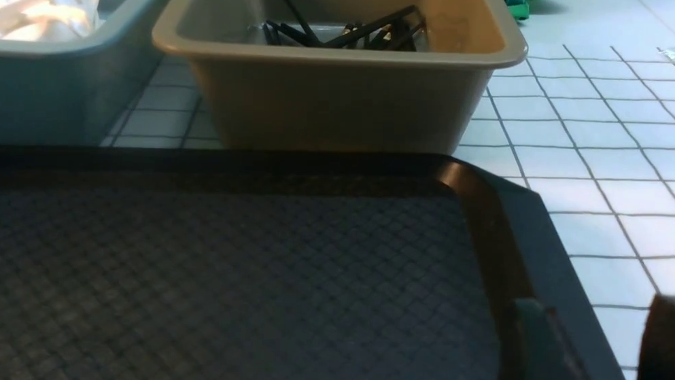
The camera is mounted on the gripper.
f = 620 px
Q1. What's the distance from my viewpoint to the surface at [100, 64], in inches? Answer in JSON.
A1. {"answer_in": 15.4}

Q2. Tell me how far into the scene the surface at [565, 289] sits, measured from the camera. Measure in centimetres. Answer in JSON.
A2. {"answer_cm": 28.8}

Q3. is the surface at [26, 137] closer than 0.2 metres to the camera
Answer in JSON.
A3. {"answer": false}

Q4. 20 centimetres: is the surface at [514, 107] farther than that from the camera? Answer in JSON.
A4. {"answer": true}

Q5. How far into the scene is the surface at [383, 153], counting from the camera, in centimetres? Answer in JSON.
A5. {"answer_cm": 40.0}

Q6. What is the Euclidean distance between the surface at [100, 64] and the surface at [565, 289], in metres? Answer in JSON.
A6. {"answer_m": 0.301}

